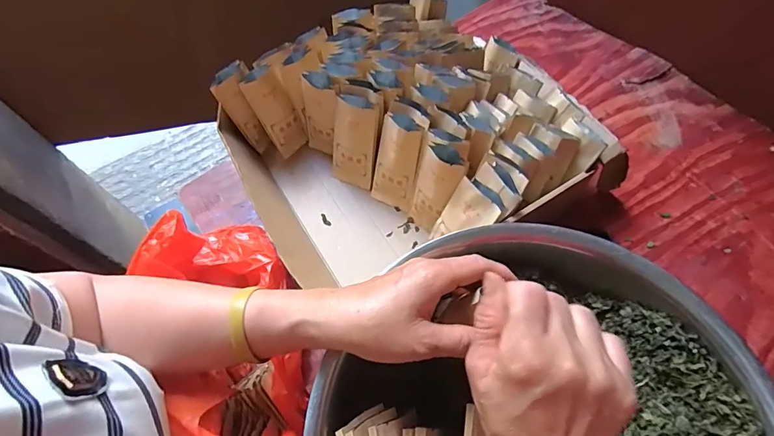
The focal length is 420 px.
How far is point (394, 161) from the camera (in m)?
0.462
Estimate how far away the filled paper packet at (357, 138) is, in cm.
48.3
